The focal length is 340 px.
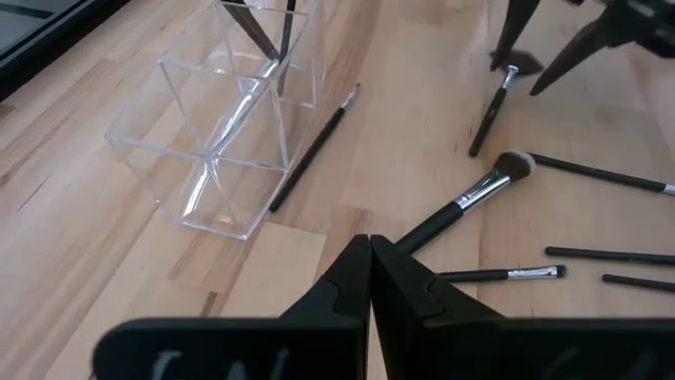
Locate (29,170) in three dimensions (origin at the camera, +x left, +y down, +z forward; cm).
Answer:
(21.6, -1.6, 23.4)

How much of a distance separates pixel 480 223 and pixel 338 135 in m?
0.118

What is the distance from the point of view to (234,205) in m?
0.222

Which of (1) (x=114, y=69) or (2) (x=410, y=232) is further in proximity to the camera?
(1) (x=114, y=69)

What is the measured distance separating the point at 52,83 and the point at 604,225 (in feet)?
1.435

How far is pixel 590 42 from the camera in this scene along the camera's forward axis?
24.1 centimetres

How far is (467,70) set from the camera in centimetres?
30.8

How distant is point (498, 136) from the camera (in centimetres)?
26.2

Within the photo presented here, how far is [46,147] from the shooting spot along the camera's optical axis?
0.247 m

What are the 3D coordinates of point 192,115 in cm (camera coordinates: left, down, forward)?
(11.7, -6.1, 26.8)

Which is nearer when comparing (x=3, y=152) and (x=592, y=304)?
(x=592, y=304)

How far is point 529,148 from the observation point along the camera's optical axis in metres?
0.255

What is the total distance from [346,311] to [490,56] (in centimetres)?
33.3

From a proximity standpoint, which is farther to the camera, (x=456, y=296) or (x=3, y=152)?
(x=3, y=152)

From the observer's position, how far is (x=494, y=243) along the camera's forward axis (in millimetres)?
210

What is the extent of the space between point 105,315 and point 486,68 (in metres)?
0.341

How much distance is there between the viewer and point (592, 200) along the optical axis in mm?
229
